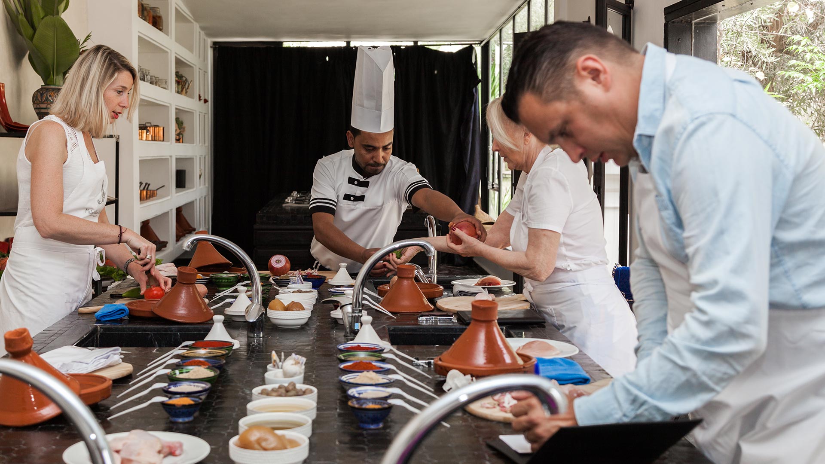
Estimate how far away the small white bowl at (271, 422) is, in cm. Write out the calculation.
Opposite edges: (238, 422), (311, 425)
True size ≈ 12.9 cm
Size in pixels = √((311 - 238)² + (425 - 422)²) = 73 px
Focal length ≈ 730 px
Distance from the camera = focal length · true size / size in pixels = 730 · 12.9 / 73 = 129.0 cm
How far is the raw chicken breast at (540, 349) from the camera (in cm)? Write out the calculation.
Opposite edges: (516, 350), (559, 352)
True size ≈ 11.3 cm
Size in pixels = √((559 - 516)² + (352 - 350)²) = 43 px
Distance from the camera = focal length · true size / size in pixels = 730 · 11.3 / 43 = 191.8 cm
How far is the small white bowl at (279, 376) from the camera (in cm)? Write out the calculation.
Opposite edges: (264, 374), (304, 374)
True size ≈ 8.4 cm
Size in pixels = 304 - 264 = 40 px
Distance from the camera = focal length · true size / size in pixels = 730 · 8.4 / 40 = 153.3 cm
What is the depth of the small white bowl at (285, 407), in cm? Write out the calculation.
Opposite edges: (246, 404), (316, 409)
True size ≈ 13.2 cm
Size in pixels = √((316 - 246)² + (409 - 404)²) = 70 px
Distance from the camera = focal length · true size / size in pixels = 730 · 13.2 / 70 = 137.7 cm
